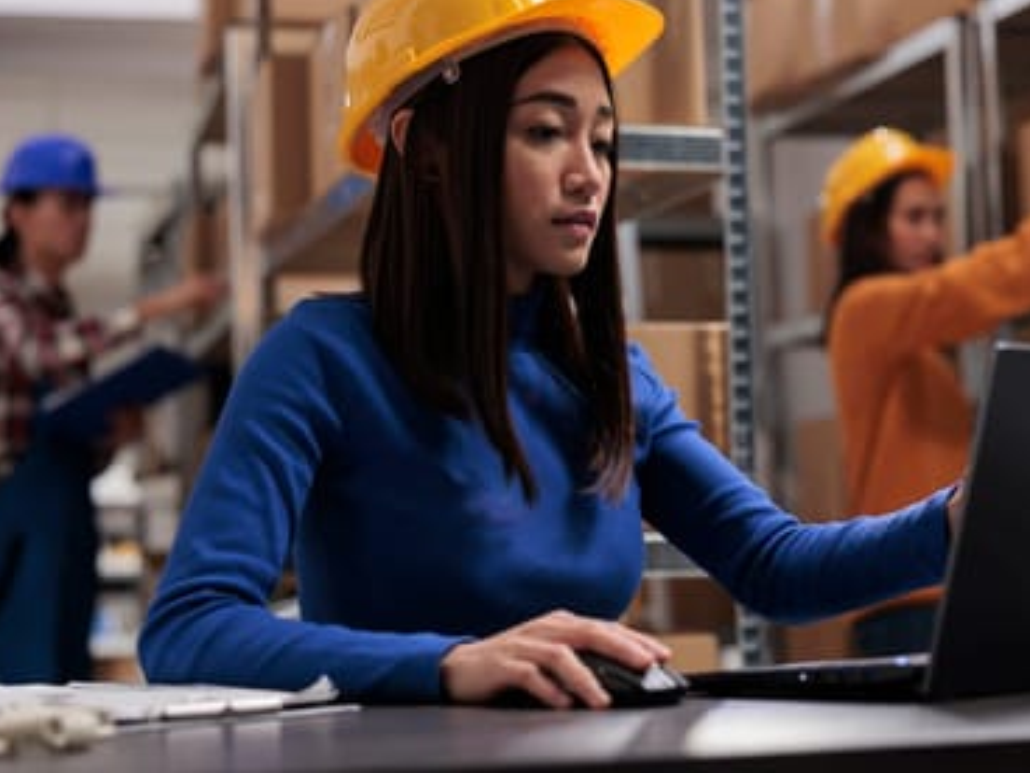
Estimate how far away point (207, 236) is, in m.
5.91
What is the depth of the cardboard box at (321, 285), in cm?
421.9
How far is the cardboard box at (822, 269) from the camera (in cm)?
478.9
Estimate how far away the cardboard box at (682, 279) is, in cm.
288.0
